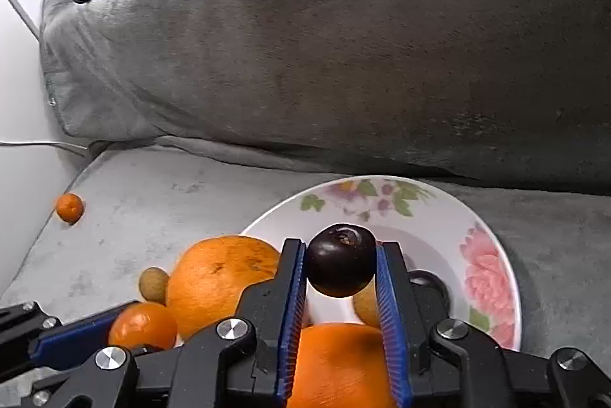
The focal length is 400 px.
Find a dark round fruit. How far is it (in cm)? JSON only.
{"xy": [339, 261], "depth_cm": 11.7}
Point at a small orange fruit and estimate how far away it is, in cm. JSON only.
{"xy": [142, 324], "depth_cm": 11.8}
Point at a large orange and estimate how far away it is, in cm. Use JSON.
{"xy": [343, 396], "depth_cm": 11.7}
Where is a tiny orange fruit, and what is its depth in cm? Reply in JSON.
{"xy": [68, 208], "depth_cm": 40.7}
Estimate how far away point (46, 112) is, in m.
0.46
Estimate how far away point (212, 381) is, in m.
0.06
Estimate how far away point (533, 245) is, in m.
0.19
